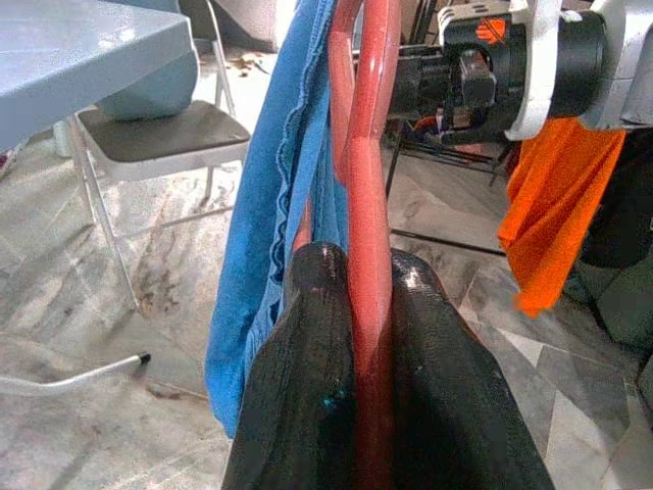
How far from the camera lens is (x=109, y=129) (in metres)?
0.943

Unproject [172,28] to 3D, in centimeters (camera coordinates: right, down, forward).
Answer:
(-18.6, -25.4, 48.1)

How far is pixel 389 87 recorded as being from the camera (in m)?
0.085

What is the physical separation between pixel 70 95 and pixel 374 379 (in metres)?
0.391

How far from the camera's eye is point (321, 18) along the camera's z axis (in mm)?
129

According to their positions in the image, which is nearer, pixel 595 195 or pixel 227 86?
pixel 595 195

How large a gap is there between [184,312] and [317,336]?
3.505ft

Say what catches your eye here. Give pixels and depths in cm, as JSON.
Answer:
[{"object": "orange cloth", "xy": [555, 203], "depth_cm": 80.1}, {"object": "red bar", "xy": [369, 256], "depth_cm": 7.5}]

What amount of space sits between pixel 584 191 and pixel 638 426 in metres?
0.648

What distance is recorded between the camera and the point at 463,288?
1278mm

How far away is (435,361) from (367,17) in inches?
2.68

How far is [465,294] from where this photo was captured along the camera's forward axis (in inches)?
49.54

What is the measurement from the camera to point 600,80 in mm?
191

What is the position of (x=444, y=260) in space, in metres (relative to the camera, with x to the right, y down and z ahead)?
(0.374, 0.053, 1.373)

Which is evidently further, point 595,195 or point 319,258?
point 595,195

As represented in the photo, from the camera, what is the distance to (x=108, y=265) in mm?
1133

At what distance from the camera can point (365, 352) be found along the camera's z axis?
0.225 feet

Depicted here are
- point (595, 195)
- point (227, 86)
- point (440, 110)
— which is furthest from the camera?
point (227, 86)
